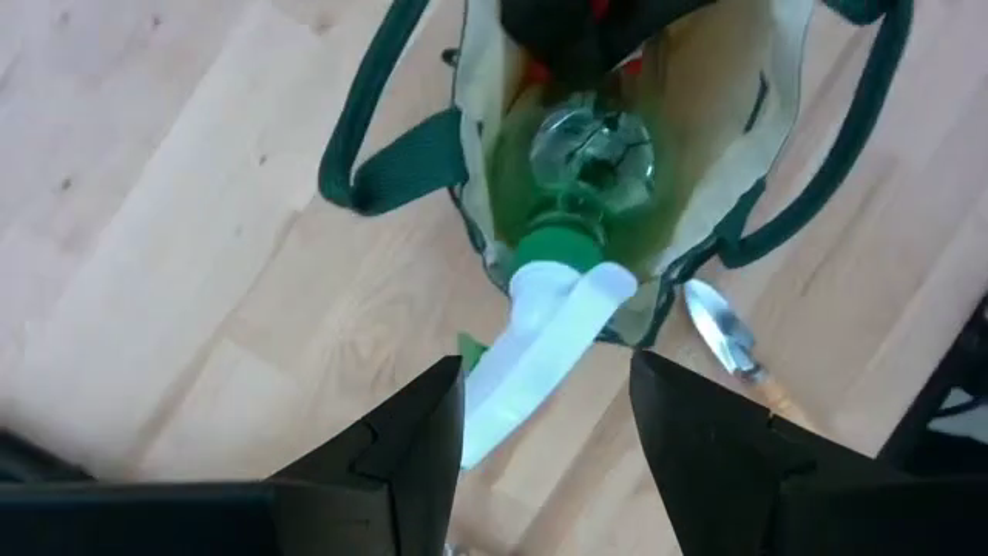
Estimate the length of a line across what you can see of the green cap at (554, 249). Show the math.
Physical size ≈ 2.8 cm
Edges: (515, 250), (600, 248)
Apparent size = √((600 − 515)² + (250 − 248)²) = 85 px
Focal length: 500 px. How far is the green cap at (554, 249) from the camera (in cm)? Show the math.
Depth = focal length × physical size ÷ apparent size = 500 × 2.8 ÷ 85 = 16.5 cm
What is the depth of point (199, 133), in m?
0.30
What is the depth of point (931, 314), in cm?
34.7
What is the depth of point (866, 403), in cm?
34.6
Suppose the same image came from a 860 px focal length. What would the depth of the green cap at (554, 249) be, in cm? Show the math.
Depth = focal length × physical size ÷ apparent size = 860 × 2.8 ÷ 85 = 28.3 cm
